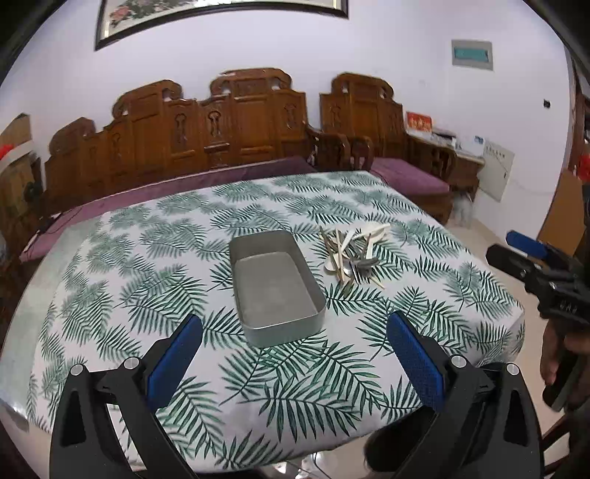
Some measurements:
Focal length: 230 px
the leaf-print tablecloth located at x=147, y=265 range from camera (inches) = 17.1
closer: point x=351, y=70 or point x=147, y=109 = point x=147, y=109
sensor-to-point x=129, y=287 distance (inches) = 15.0
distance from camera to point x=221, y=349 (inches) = 11.7
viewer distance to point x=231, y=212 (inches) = 24.0
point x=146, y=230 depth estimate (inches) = 21.7
